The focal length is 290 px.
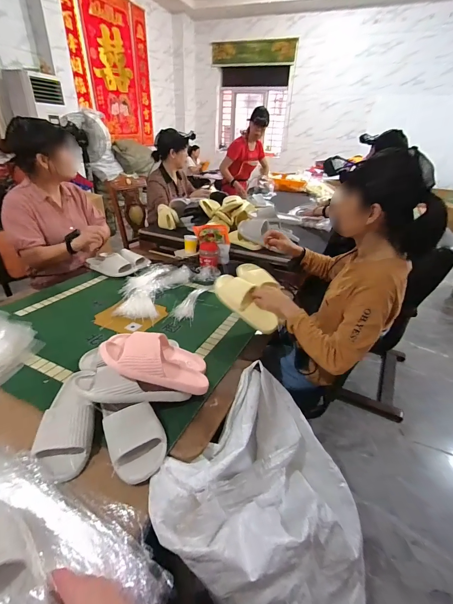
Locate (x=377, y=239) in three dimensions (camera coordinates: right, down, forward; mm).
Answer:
(453, -187, 863)

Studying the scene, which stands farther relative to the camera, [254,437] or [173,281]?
[173,281]

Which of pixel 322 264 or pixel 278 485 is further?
pixel 322 264

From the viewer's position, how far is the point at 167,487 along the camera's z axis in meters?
0.51

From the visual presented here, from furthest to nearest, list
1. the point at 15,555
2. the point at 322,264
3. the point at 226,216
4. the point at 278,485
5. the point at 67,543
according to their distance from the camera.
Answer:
the point at 226,216 > the point at 322,264 > the point at 278,485 > the point at 67,543 > the point at 15,555

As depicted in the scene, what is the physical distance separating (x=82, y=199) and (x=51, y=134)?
31.9 centimetres

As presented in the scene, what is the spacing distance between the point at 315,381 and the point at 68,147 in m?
1.59

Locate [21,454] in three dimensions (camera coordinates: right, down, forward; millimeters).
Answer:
(-399, 298, 559)

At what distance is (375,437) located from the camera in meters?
1.65

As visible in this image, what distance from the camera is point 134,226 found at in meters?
2.66

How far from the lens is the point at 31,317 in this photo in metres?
1.04

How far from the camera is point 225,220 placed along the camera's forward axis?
1697 mm

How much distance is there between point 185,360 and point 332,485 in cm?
57.2

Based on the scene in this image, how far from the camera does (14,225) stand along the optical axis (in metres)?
1.29

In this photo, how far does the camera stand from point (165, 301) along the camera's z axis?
1203 mm

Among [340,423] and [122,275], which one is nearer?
[122,275]

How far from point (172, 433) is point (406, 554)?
3.805 ft

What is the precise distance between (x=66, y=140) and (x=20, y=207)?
414 mm

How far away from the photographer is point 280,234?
114.2 cm

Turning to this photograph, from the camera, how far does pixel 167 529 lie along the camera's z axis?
47.9cm

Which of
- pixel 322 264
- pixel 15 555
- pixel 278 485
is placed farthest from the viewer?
pixel 322 264

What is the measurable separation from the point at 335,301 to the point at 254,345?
11.93 inches

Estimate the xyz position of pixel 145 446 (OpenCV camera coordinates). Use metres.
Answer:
(-0.166, 0.296, 0.585)
